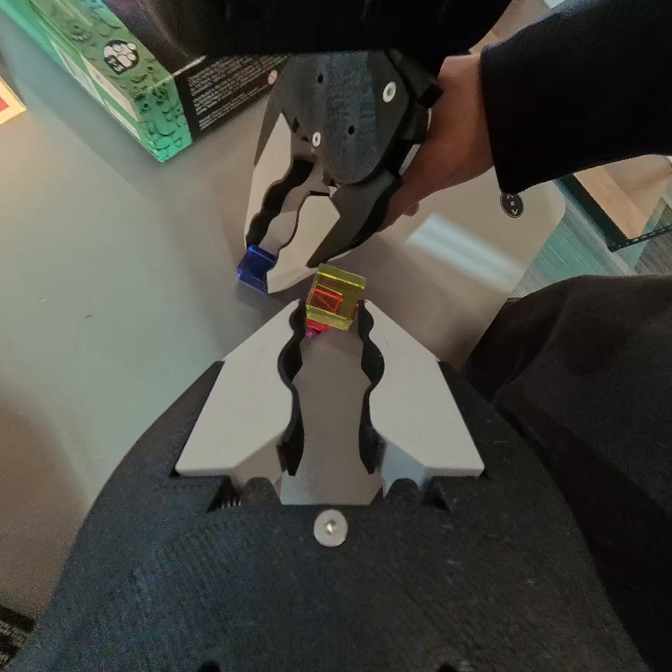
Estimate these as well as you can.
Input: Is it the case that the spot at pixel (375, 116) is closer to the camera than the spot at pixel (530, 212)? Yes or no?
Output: Yes
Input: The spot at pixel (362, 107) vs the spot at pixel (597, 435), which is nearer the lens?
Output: The spot at pixel (362, 107)
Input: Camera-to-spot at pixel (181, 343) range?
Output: 22.0 cm
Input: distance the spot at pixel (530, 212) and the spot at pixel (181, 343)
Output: 40.9 cm
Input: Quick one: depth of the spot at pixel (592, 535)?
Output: 14.7 cm
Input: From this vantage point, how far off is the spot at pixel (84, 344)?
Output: 20.3 cm
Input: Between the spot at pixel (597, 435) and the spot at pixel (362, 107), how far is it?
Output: 21.8 cm
